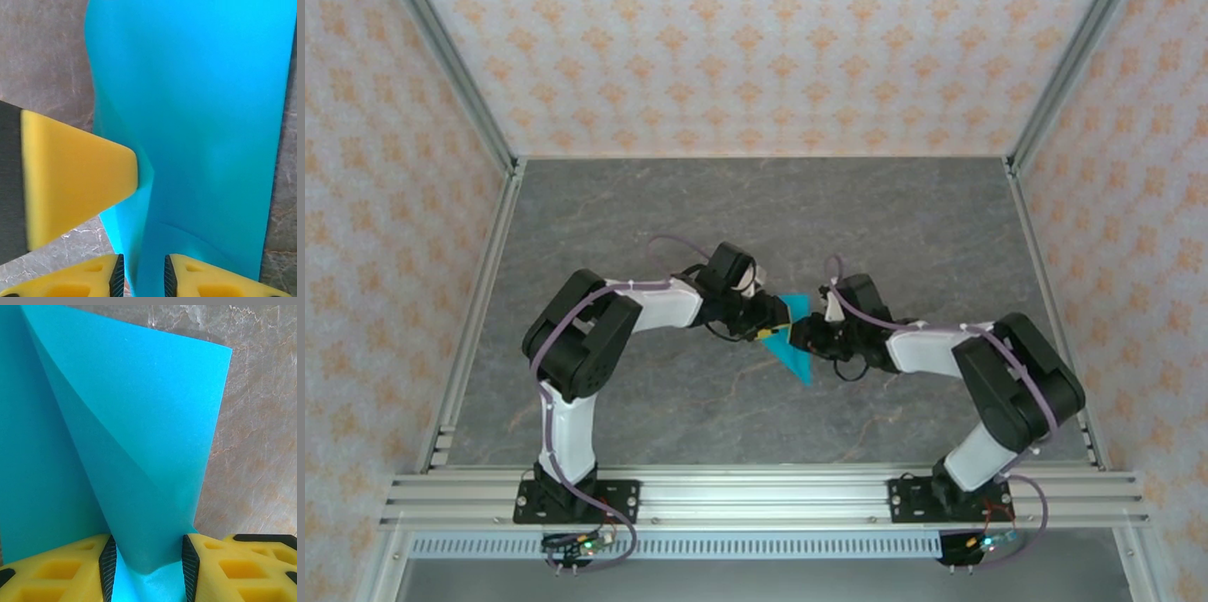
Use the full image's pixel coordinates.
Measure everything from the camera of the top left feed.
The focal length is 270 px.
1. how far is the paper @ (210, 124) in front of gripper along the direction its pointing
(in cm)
2 cm.
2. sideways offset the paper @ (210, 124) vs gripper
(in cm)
Right: 2 cm.
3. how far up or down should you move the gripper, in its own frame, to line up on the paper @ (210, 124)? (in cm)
Up: 4 cm.
